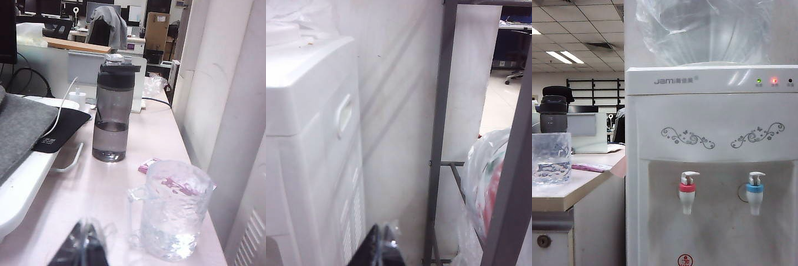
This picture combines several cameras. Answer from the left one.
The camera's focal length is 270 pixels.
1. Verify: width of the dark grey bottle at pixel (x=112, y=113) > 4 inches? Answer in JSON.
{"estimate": false}
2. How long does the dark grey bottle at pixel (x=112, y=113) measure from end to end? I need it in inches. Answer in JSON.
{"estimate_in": 7}
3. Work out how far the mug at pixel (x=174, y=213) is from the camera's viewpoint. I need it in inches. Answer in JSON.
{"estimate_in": 12}
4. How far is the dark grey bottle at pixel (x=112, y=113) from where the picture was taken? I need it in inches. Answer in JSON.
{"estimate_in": 20}
